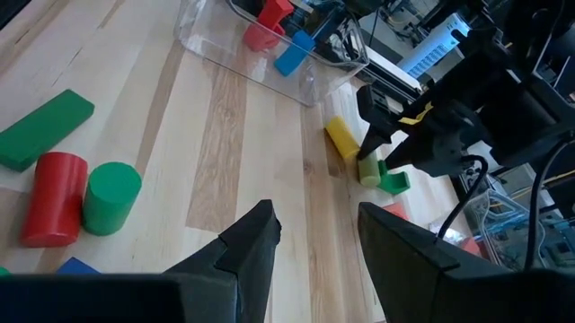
**Question:** With respect to the red cylinder at column 50, row 230, does a leftward slide of the gripper in the camera image move it away from it or toward it?
**Answer:** Toward it.

**Question:** Which border of the image, left or right, is farther from the green cylinder at column 114, row 180?
**Answer:** Right.

